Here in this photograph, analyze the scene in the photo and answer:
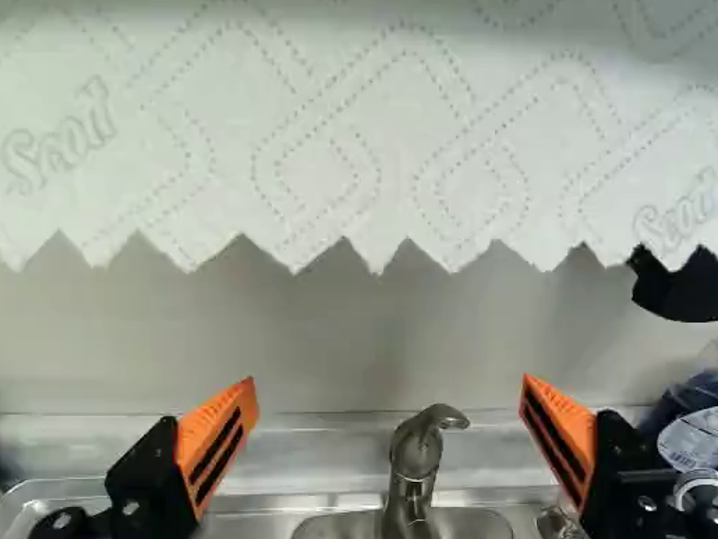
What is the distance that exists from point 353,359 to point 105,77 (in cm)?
32.9

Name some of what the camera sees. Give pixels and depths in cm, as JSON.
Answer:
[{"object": "running tap", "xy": [416, 511], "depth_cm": 26.6}]

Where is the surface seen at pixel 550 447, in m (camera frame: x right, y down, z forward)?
(0.085, 0.079, 0.134)

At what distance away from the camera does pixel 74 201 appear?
86 mm

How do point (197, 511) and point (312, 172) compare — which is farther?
point (197, 511)

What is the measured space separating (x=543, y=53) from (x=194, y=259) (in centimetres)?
9.9

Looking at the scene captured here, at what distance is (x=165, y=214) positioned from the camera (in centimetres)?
8.7

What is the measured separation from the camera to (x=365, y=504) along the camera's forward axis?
1.292ft

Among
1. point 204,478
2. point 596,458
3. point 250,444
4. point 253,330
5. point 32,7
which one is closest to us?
point 32,7

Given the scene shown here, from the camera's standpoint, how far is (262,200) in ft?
0.29

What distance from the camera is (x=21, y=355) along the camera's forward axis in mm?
375

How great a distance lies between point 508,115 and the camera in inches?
3.39

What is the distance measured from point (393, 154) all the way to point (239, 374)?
0.37 meters

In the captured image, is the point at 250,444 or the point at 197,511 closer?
the point at 197,511

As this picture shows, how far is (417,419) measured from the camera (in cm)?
26.9

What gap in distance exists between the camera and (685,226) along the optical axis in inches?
3.52

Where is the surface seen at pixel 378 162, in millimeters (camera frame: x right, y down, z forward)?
(5, -26, 87)

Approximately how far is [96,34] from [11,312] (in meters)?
0.40
